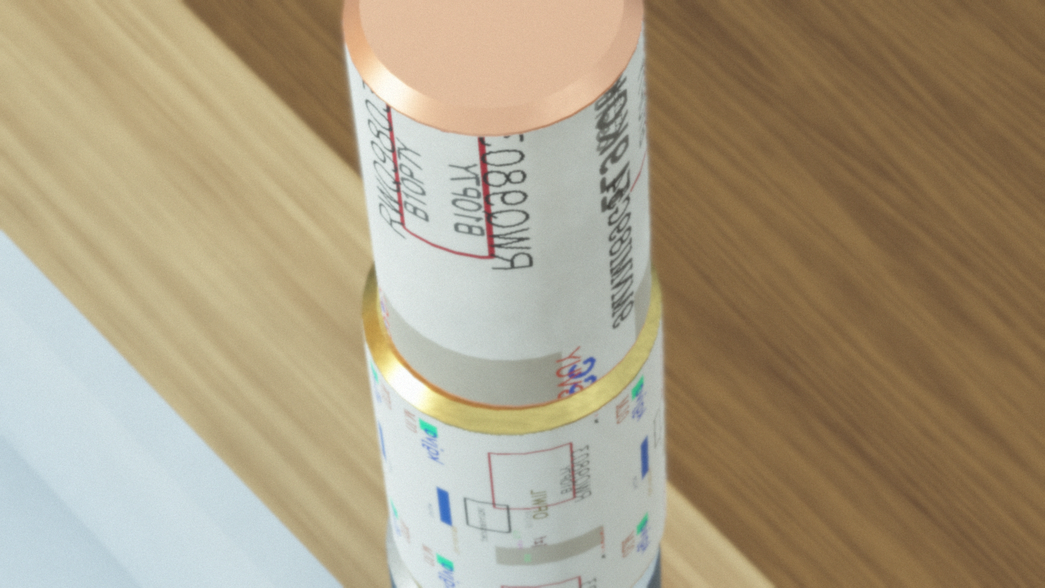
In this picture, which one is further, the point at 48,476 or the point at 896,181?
the point at 896,181

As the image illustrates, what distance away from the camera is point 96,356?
1.095m

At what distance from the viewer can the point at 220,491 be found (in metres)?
1.069

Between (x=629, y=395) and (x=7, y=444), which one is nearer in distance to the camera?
(x=629, y=395)

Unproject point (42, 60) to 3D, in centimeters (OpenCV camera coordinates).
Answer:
(-16.3, -8.0, 130.2)

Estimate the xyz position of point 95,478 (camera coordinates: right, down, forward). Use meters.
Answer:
(-0.128, 0.056, 1.150)

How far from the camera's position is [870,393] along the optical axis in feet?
7.378

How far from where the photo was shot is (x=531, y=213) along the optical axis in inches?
33.41

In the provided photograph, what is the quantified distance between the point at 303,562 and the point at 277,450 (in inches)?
6.37

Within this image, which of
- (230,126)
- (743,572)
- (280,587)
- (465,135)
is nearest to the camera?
(465,135)

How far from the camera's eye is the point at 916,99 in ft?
7.746

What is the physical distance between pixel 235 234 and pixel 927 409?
3.409 ft

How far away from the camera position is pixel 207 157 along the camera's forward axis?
127.8 cm

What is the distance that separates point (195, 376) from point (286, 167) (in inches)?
3.36

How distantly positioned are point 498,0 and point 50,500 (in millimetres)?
417

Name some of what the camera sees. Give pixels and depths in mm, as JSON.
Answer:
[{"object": "can", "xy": [505, 188], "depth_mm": 839}]

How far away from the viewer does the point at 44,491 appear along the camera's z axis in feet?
3.961

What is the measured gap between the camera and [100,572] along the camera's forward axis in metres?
1.191
